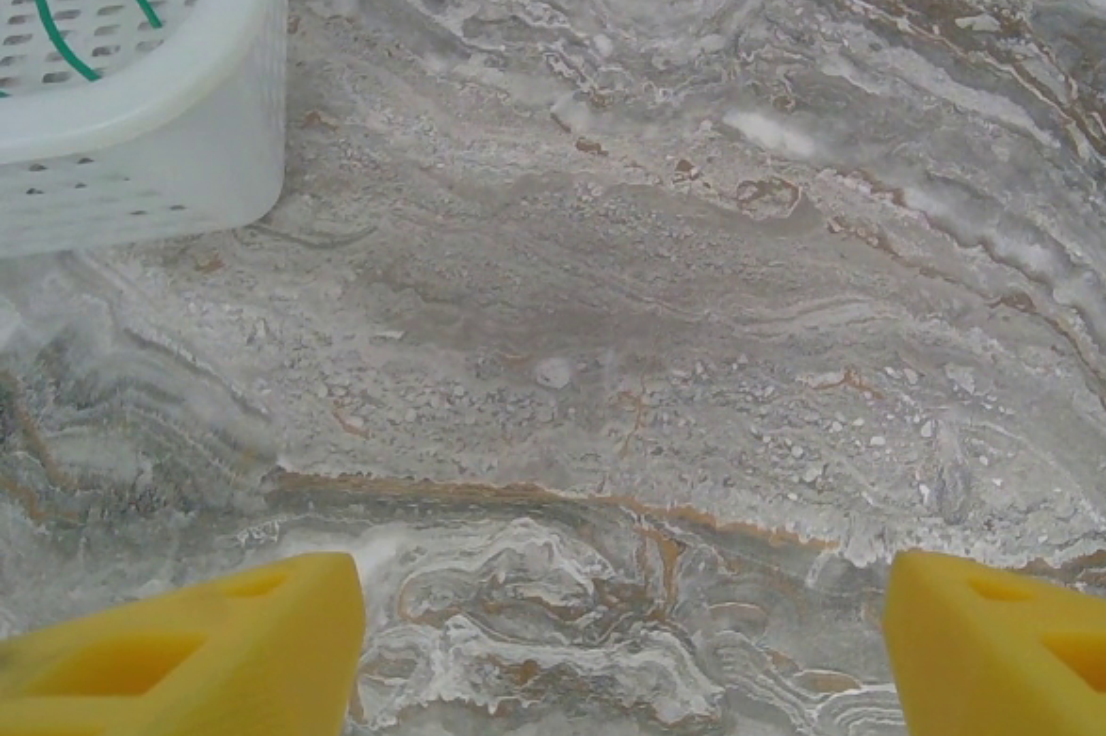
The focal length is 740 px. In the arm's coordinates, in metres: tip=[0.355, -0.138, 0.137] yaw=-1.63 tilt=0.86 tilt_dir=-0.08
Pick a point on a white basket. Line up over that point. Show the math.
White basket: pixel (170, 147)
Spot straight below the gripper: (614, 620)
Error right in the image: about -0.103 m
Error up in the image: about 0.098 m
Image right, in the arm's axes = (cos(yaw), sin(yaw)) = (cos(-1.63), sin(-1.63)) = (-0.059, -0.998)
Image up, in the arm's axes = (-sin(yaw), cos(yaw)) = (0.998, -0.059)
Move = error right * image right + error up * image up = -0.103 * (-0.059, -0.998) + 0.098 * (0.998, -0.059) = (0.104, 0.097) m
Goal = tip + move = (0.355, -0.138) + (0.104, 0.097) = (0.459, -0.041) m
Distance to move = sqrt(0.104^2 + 0.097^2) = 0.142 m
Already lined up (within 0.02 m)? 0.142 >= 0.02, so no
